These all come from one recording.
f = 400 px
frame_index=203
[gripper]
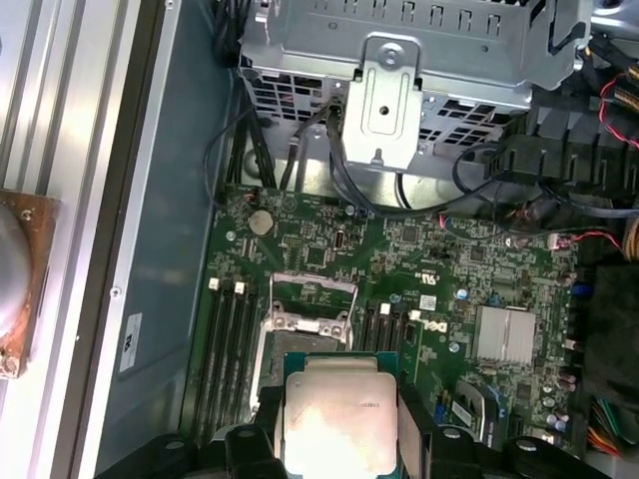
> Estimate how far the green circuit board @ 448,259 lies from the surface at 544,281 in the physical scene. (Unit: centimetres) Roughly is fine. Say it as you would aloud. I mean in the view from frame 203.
Eight centimetres.
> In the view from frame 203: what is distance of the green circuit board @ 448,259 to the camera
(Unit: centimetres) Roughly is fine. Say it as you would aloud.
Thirty-three centimetres.
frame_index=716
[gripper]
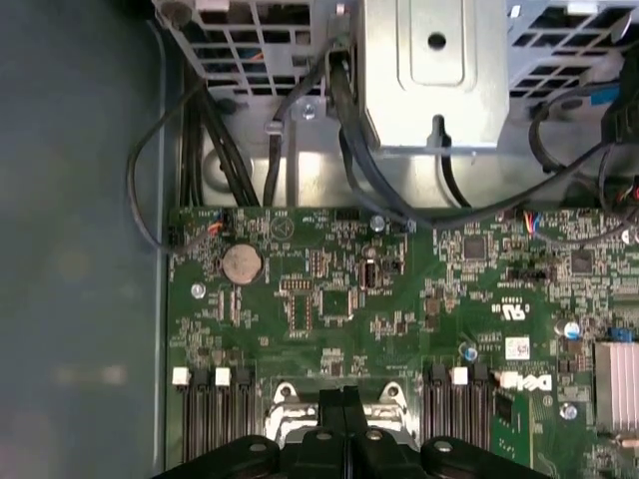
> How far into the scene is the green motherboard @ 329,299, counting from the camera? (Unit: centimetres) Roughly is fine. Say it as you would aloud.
Twenty-one centimetres.
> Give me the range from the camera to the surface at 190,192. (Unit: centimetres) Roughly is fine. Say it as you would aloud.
Twenty-two centimetres.
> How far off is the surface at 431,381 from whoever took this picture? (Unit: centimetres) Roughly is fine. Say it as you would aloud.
Nineteen centimetres.
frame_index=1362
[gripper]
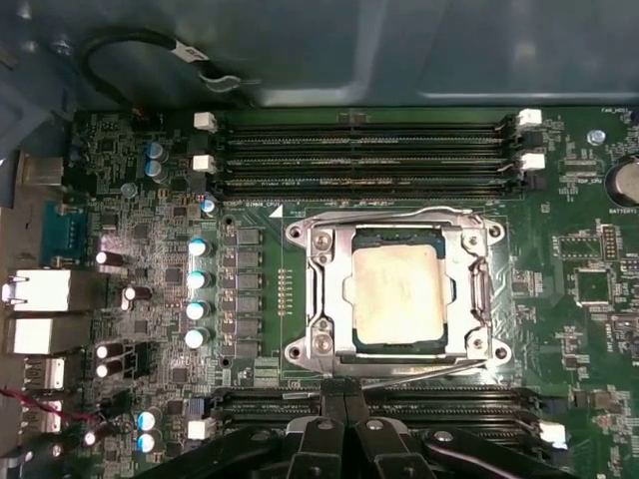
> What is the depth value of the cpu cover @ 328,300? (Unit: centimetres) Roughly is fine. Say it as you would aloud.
Eighteen centimetres.
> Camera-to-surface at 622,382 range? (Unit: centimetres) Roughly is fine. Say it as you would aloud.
Eighteen centimetres.
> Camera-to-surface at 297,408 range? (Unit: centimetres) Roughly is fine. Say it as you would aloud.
Eighteen centimetres.
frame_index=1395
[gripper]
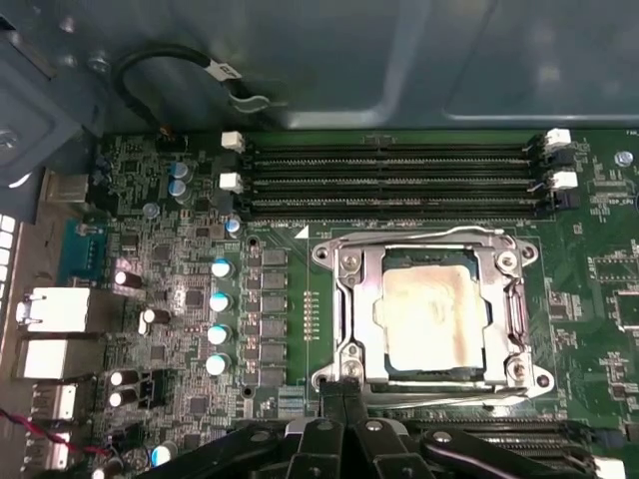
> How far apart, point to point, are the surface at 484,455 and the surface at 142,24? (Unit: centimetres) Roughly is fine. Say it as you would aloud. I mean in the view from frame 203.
Twenty-two centimetres.
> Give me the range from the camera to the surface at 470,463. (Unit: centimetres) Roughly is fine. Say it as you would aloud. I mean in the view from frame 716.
Ten centimetres.
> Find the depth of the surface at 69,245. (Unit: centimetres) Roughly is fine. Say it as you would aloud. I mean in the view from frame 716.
Thirteen centimetres.
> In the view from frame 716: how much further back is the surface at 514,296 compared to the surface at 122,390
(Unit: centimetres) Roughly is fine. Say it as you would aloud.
Four centimetres.
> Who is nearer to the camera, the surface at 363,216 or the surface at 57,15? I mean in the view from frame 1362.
The surface at 57,15.
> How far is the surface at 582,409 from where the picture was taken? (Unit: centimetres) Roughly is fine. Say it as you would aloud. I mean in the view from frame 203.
Thirty centimetres.
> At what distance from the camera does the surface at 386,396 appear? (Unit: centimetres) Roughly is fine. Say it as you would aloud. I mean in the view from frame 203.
Fifteen centimetres.
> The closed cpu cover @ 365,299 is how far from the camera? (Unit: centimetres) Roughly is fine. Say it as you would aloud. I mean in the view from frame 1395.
Seventeen centimetres.
